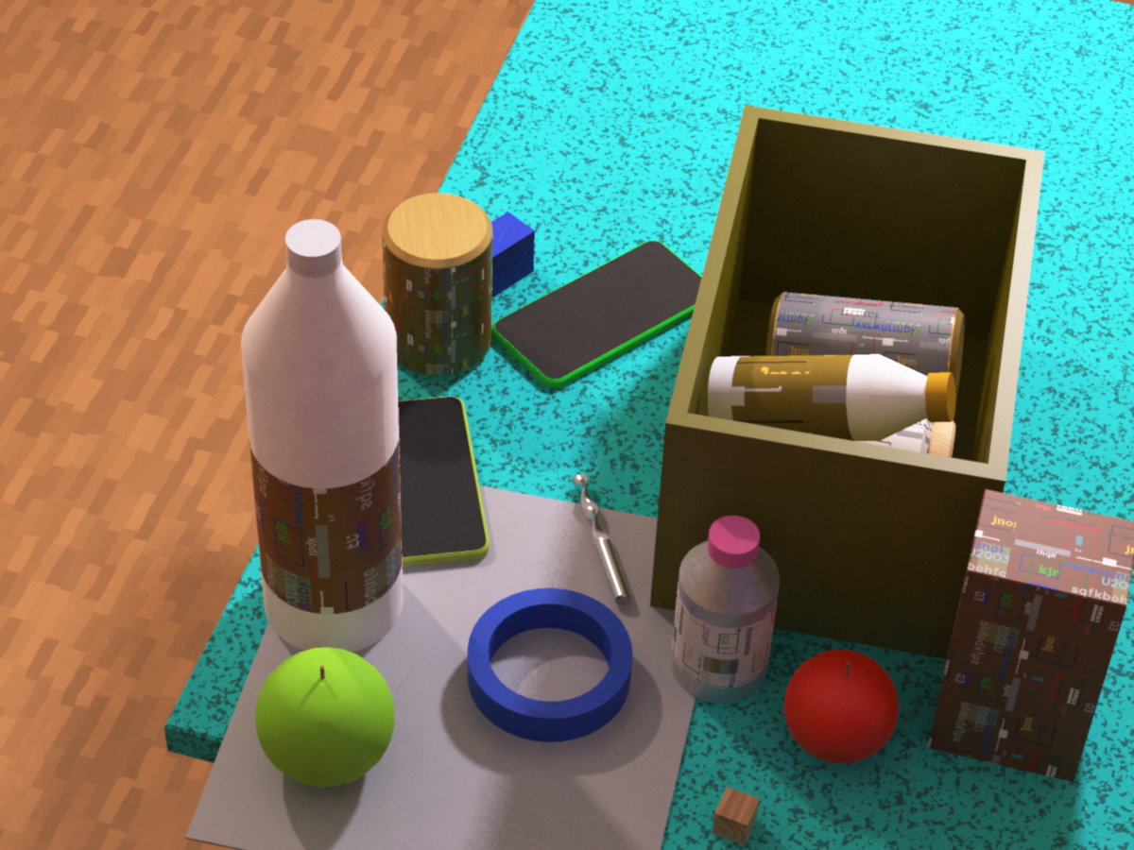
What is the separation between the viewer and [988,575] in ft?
4.657

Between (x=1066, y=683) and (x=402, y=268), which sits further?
(x=402, y=268)

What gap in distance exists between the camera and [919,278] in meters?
1.754

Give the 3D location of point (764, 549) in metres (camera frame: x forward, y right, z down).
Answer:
(1.550, 0.121, 0.076)

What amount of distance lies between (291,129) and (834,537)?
176.5 cm

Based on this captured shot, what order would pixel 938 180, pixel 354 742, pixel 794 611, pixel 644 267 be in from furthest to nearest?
pixel 644 267 > pixel 938 180 > pixel 794 611 > pixel 354 742

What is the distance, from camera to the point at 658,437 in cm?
171.5

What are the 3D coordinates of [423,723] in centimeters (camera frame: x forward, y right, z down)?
(154.2, -8.7, 18.2)

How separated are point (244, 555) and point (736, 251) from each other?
112.1 centimetres

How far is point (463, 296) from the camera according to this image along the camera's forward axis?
169.4cm

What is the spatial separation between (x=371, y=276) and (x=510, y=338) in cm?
124.1

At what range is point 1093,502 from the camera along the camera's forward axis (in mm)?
1686

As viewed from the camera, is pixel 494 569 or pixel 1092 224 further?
pixel 1092 224

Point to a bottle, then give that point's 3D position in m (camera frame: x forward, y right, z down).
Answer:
[725,613], at (1.497, 0.094, 0.111)

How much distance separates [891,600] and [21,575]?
4.406 ft

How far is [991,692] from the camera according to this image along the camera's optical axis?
1.490 m

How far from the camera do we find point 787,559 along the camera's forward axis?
5.092ft

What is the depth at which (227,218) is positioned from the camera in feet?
9.995
